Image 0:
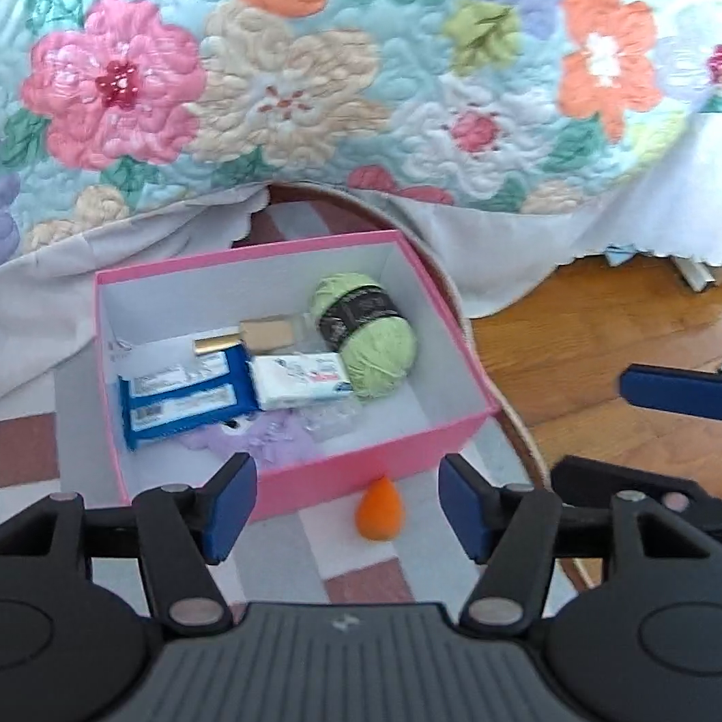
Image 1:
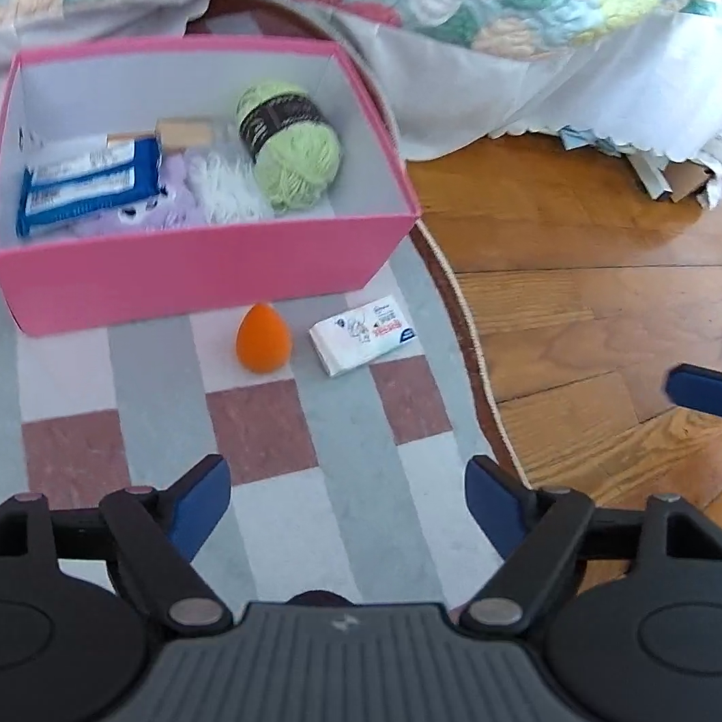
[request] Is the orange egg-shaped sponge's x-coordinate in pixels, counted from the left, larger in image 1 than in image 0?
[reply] No
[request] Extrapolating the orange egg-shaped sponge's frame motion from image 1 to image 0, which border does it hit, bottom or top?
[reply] Bottom
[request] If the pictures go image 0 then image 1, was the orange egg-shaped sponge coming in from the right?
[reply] Yes
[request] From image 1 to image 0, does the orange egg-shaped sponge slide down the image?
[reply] Yes
